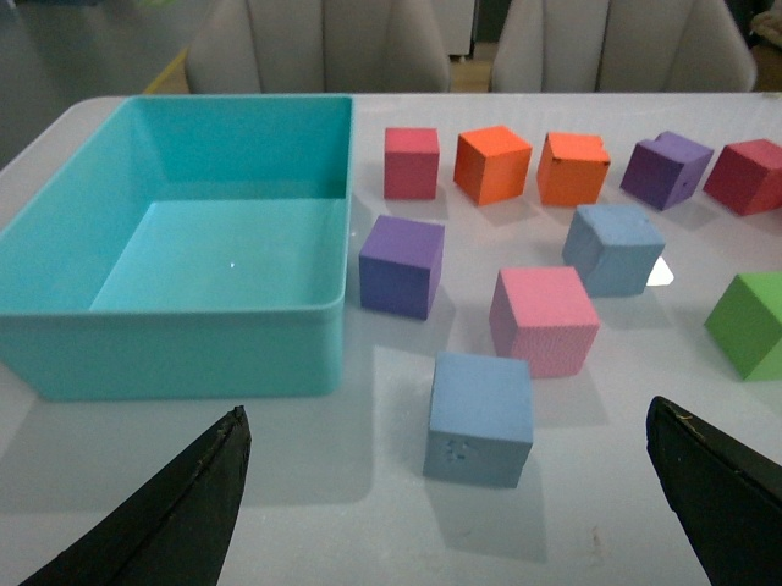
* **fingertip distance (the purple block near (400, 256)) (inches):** 11
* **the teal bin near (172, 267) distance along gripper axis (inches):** 14
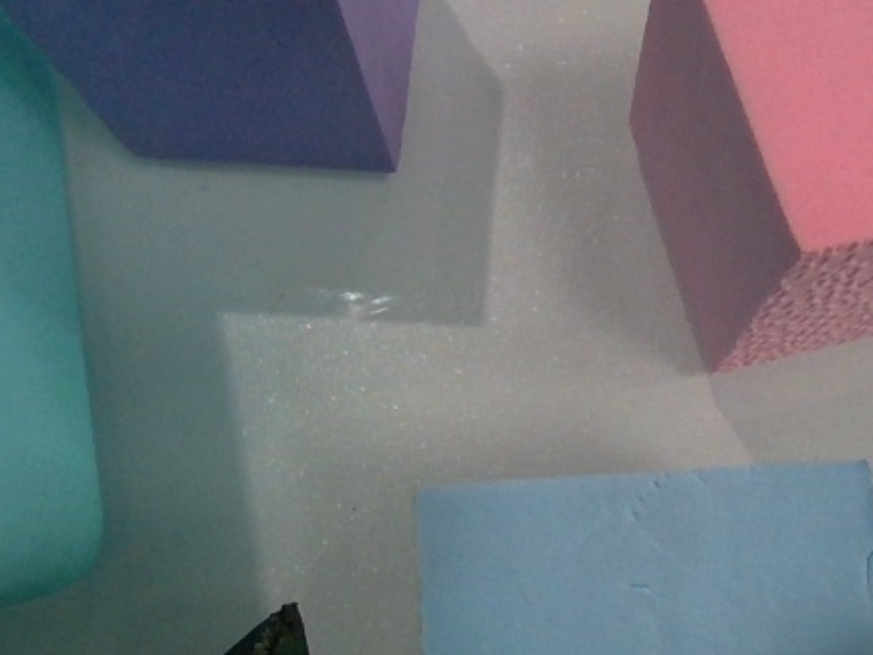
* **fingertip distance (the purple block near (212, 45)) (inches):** 5
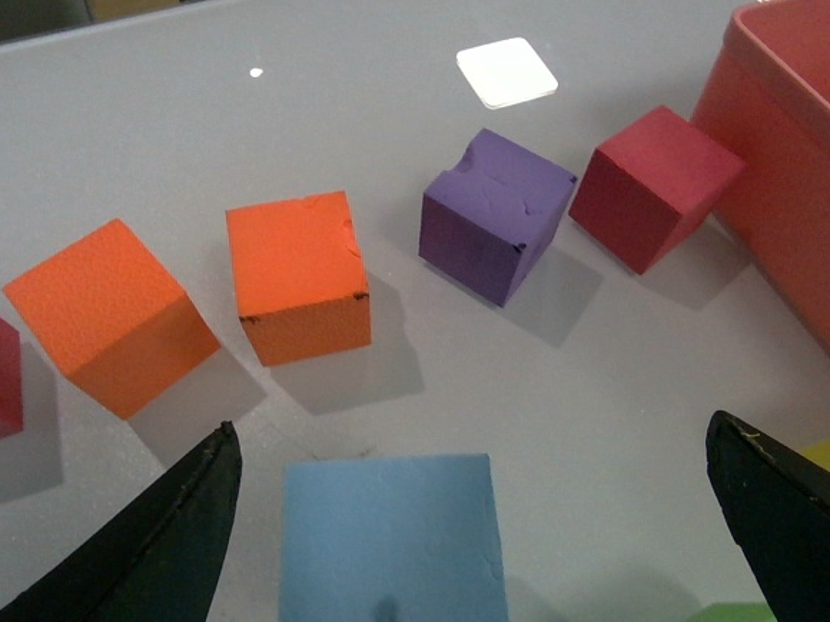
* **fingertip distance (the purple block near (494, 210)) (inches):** 8
